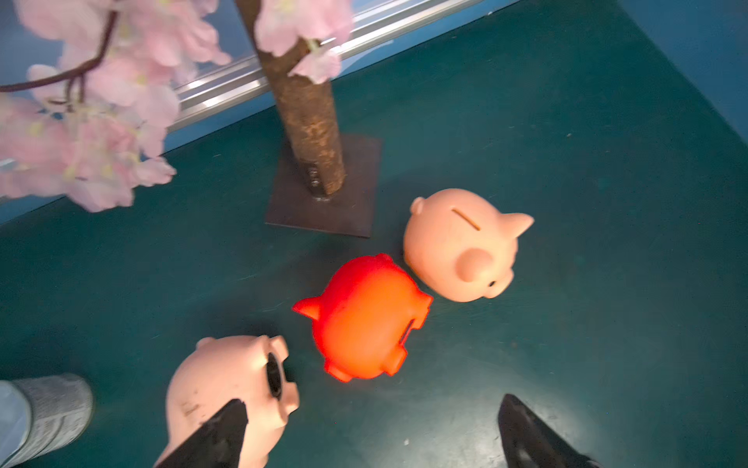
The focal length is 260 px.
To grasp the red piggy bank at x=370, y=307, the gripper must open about 10 centimeters.
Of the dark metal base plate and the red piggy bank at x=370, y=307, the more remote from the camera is the dark metal base plate.
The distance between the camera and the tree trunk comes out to 21 centimeters.
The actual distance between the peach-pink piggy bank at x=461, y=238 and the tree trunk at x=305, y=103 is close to 17 centimeters.
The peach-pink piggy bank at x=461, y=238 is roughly 10 centimeters across.
